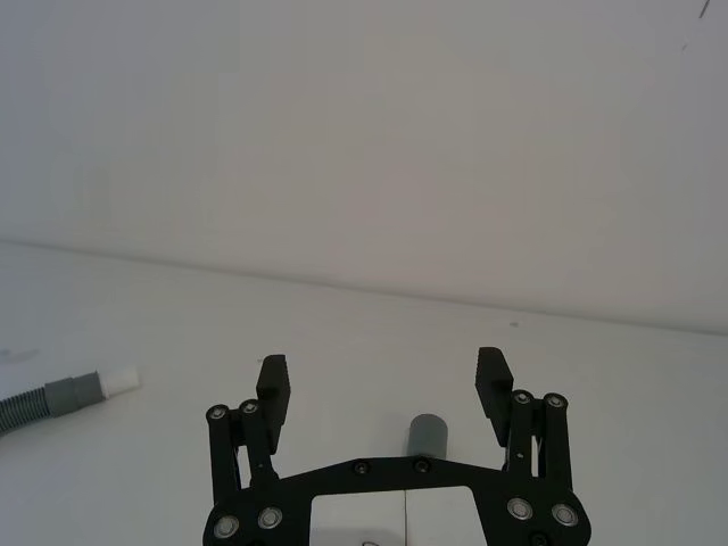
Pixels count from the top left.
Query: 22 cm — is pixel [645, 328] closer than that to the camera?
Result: no
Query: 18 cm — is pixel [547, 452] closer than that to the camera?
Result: yes
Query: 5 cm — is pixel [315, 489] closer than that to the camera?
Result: no
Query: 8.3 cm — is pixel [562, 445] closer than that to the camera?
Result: no
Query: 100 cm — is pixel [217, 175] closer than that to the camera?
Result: yes
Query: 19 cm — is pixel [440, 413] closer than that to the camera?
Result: no
